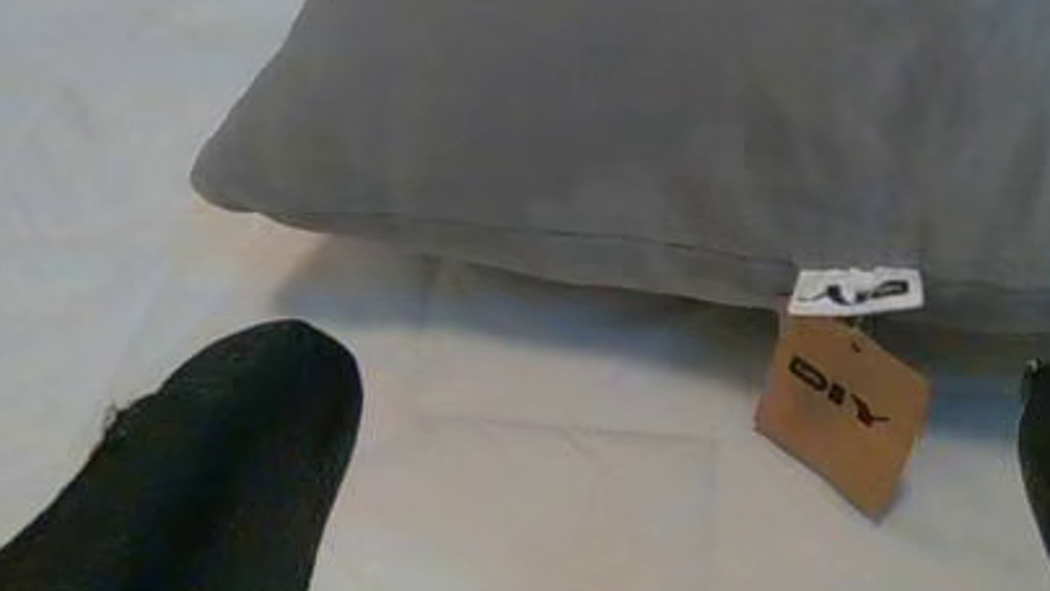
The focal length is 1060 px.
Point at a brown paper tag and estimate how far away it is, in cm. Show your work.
Position in the image: (841, 405)
Edge pixels: (772, 358), (907, 454)
Span in the image = sqrt((907 - 772)**2 + (454 - 358)**2) = 166 px
Actual span ~ 4.0 cm
Depth = focal length * actual span / span in the image = 1060 * 4.0 / 166 = 25.5 cm
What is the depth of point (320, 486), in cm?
9.3
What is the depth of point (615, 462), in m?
0.282
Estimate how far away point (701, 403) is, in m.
0.288
